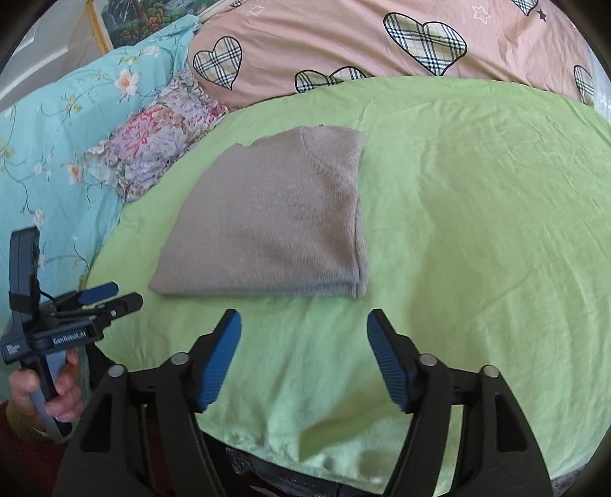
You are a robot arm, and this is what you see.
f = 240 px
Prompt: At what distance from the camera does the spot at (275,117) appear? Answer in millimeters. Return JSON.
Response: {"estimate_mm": 507}

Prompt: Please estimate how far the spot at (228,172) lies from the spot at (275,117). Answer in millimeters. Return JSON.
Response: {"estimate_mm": 320}

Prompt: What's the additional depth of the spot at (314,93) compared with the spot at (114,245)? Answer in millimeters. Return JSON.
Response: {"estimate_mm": 128}

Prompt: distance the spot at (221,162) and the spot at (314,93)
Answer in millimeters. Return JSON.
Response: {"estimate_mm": 380}

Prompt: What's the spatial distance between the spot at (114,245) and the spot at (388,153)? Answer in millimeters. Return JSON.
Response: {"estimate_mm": 553}

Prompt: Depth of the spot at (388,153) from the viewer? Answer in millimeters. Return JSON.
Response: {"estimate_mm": 315}

